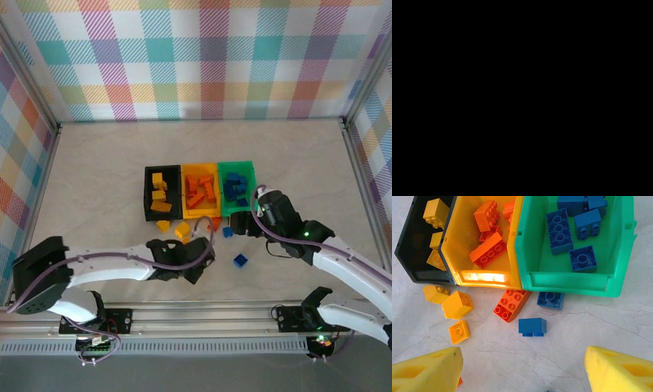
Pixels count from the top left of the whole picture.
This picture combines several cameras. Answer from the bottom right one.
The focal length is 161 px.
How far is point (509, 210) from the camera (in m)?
0.271
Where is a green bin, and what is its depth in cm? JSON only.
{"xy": [567, 282], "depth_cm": 19.8}
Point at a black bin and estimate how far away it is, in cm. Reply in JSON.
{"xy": [430, 276], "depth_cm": 29.8}
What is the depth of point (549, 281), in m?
0.206
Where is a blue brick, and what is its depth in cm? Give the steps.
Pixel: (550, 299)
Edge pixels: (538, 297), (562, 301)
Size in pixels = sqrt((562 - 538)^2 + (301 - 297)^2) = 24 px
Actual size ≈ 3.3 cm
Distance from the camera = focal length * actual size / size in pixels = 161 * 3.3 / 24 = 22.1 cm
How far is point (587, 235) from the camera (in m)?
0.236
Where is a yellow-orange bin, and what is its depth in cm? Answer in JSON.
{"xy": [483, 276], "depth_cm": 24.2}
